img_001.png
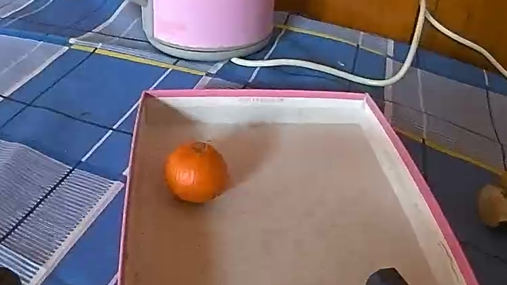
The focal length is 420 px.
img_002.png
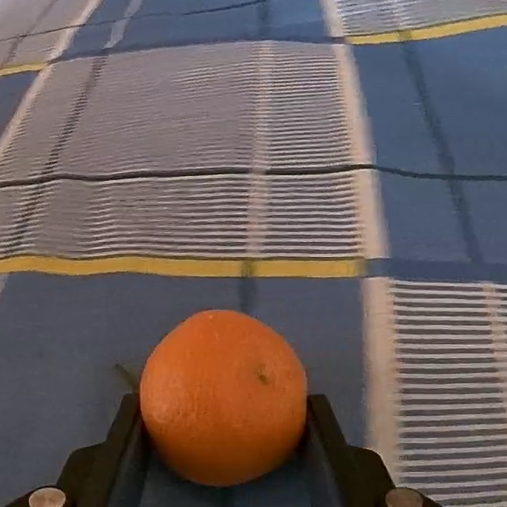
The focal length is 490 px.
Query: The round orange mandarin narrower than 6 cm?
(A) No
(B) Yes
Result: B
